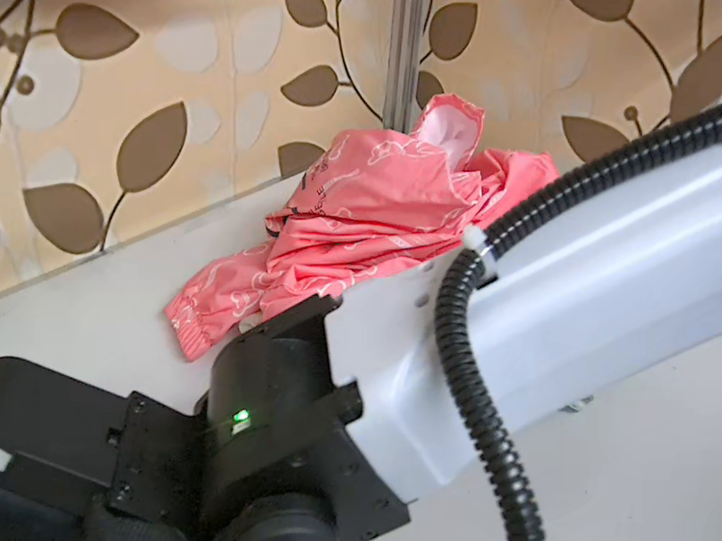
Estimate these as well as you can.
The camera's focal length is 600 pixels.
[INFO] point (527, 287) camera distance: 7.3 in
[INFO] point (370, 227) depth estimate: 22.5 in
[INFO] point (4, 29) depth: 20.8 in
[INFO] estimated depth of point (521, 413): 7.9 in
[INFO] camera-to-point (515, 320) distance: 7.3 in
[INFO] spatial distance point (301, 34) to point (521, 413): 26.4 in
